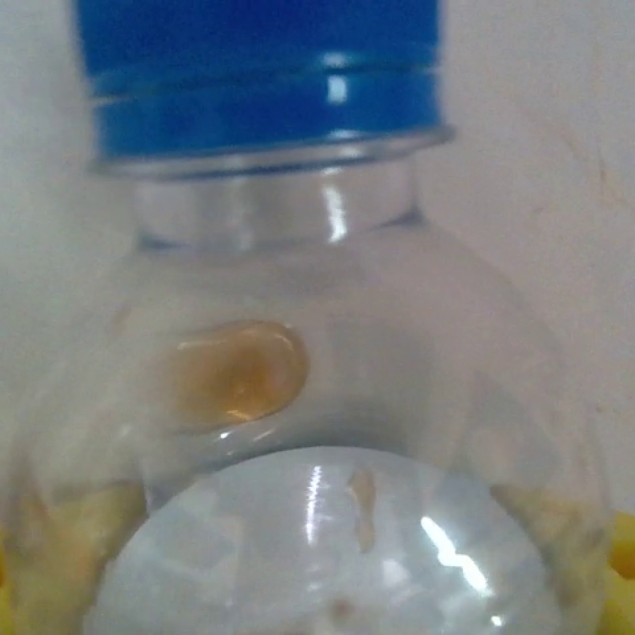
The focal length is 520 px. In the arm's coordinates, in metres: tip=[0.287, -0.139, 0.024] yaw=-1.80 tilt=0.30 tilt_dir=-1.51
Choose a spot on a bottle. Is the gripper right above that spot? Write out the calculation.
Bottle: at (308, 422)
Spot straight below the gripper: (302, 485)
Gap right in the image ≈ 0.001 m
Gap up in the image ≈ 0.016 m
Image right, in the arm's axes = (cos(yaw), sin(yaw)) = (cos(-1.80), sin(-1.80)) = (-0.227, -0.974)
Image up, in the arm's axes = (-sin(yaw), cos(yaw)) = (0.974, -0.227)
Move = gap right × image right + gap up × image up = 0.001 × (-0.227, -0.974) + 0.016 × (0.974, -0.227) = (0.015, -0.005) m
New position = tip + move = (0.287, -0.139) + (0.015, -0.005) = (0.302, -0.144) m
Distance to move = √(0.015² + (-0.005)²) = 0.016 m
Lined up (within 0.02 m)? 0.016 < 0.02, so yes
